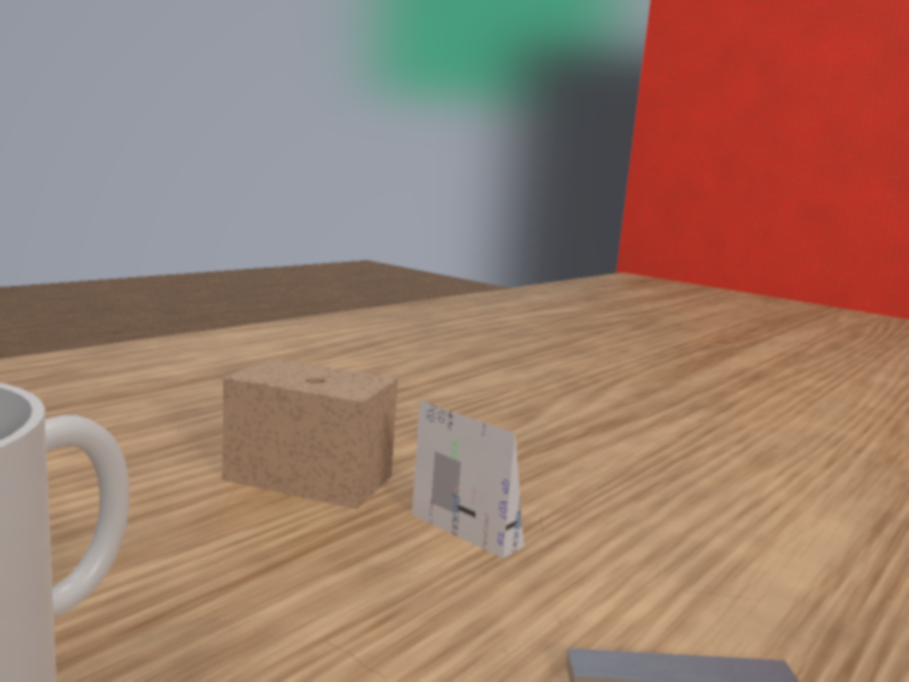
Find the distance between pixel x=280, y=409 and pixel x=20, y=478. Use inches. 8.0 inches.
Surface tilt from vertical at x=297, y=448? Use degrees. 0°.
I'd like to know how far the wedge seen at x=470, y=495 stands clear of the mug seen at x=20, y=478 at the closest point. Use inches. 5.8 inches.
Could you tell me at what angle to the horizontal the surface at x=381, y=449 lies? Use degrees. 90°.
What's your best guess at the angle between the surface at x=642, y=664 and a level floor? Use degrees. 0°.
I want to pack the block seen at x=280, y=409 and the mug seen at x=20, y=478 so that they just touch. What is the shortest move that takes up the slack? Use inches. 5.0 inches.
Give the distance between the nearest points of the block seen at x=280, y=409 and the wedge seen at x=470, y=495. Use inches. 1.1 inches.
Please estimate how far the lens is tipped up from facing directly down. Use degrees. 77°.
